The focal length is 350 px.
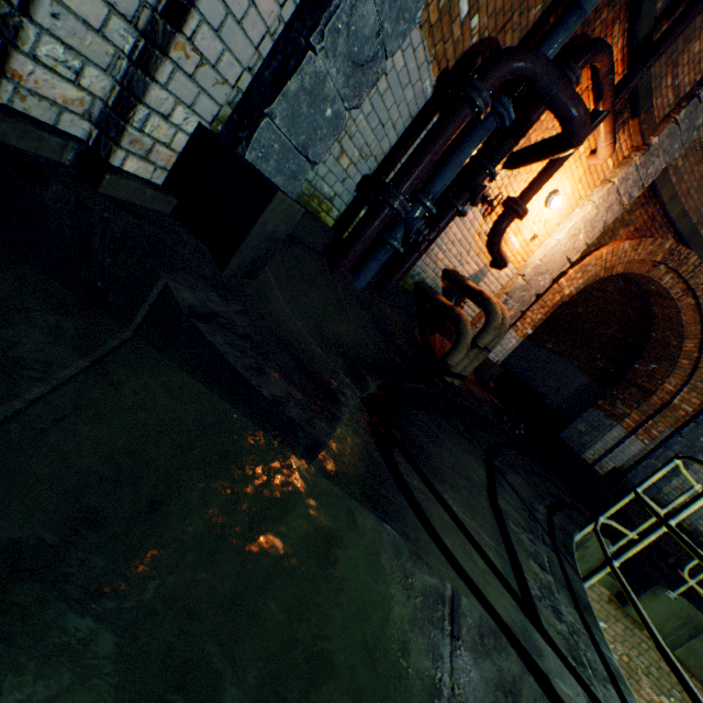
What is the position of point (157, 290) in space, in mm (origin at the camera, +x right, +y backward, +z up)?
(-693, -1256, 218)

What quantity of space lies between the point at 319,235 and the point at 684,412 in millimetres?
8949

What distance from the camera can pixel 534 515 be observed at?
304 cm

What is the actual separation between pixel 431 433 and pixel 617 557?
150 centimetres

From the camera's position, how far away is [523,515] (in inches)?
111

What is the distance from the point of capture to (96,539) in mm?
781

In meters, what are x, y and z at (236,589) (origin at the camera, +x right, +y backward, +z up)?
(-0.29, -0.90, -0.61)

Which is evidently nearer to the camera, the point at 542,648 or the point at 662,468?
the point at 542,648

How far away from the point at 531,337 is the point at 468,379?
8.61 m

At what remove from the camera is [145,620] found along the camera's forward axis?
75cm

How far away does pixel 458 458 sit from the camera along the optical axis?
285cm

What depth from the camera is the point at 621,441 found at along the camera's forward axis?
7.96m

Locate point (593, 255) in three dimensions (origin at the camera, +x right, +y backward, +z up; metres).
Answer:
(4.38, -6.36, 1.74)

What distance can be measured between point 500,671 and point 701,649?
21.4ft

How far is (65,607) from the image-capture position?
2.44 feet

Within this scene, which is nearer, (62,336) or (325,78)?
(62,336)

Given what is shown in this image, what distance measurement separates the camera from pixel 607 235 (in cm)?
640

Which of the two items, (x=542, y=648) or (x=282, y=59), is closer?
(x=542, y=648)

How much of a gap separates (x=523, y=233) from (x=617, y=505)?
4.09 metres

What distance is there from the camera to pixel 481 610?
4.67 feet

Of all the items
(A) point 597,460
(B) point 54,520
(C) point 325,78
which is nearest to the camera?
(B) point 54,520

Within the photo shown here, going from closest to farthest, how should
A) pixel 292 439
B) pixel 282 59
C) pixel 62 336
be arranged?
pixel 62 336 < pixel 292 439 < pixel 282 59

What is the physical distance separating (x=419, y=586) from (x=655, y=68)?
23.4 feet
